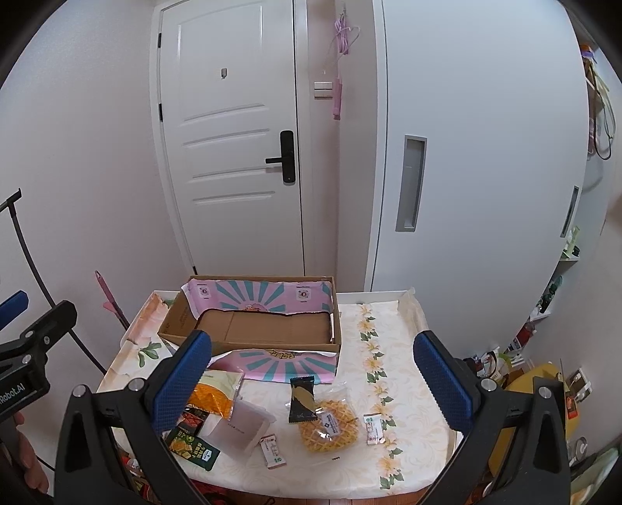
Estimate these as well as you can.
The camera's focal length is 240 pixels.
Operator: Is the waffle pack at column 331, row 424 more than 21 cm from where the picture was taken?
A) Yes
B) No
Robot: A
Operator: Can you tell how far the dark wrapper at column 301, row 400 is from the camera?
A) 52.1 cm
B) 31.9 cm
C) 139.0 cm
D) 85.1 cm
Robot: B
Operator: Next: point column 361, row 329 or the table at column 393, row 357, which is closer to the camera?
A) point column 361, row 329
B) the table at column 393, row 357
Robot: B
Operator: Roughly how far is the dark wrapper at column 301, row 400 from point column 137, row 242 in the actual scene?
A) 76.0 cm
B) 112.5 cm
Robot: B
Operator: Is it point column 334, row 109 or point column 167, row 209 that's farther from the camera?
A) point column 334, row 109
B) point column 167, row 209
Robot: B
Operator: What's the range from the camera to point column 166, row 170?
A) 234.3 cm
B) 109.9 cm
C) 499.4 cm
Robot: B
